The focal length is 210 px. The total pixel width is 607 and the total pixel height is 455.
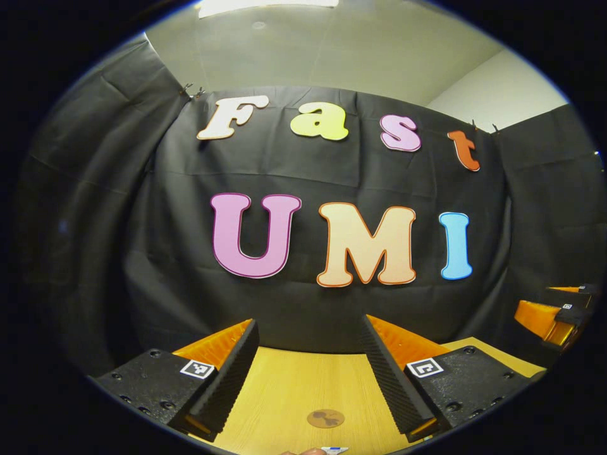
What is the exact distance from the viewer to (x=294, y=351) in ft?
2.07

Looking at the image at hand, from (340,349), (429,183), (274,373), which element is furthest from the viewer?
(429,183)

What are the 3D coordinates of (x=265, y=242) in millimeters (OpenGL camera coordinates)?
(-122, -57, -644)

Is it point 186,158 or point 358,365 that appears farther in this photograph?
point 186,158

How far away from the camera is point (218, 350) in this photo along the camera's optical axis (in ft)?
0.30

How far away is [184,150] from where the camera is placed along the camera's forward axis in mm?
709

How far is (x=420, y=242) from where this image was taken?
63.9cm

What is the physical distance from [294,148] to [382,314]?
773mm

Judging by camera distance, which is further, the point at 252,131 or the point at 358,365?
the point at 252,131

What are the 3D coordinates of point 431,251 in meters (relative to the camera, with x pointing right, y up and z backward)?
(0.470, -0.098, -0.633)

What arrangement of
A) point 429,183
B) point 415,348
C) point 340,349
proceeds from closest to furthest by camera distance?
point 415,348 < point 340,349 < point 429,183

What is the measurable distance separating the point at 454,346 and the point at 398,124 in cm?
117.3

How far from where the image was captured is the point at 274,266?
2.058ft

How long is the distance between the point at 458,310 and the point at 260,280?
2.663 ft

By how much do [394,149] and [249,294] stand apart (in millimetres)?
855

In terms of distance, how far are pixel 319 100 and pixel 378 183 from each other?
586mm

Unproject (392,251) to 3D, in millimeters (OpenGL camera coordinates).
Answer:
(300, -93, -632)

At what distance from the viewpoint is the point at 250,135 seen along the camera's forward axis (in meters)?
0.75

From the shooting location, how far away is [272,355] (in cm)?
59.3

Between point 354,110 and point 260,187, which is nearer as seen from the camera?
point 260,187

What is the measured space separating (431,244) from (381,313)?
1.102 feet

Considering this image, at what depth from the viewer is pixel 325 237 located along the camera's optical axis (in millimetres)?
644

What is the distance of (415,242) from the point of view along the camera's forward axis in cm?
63.9
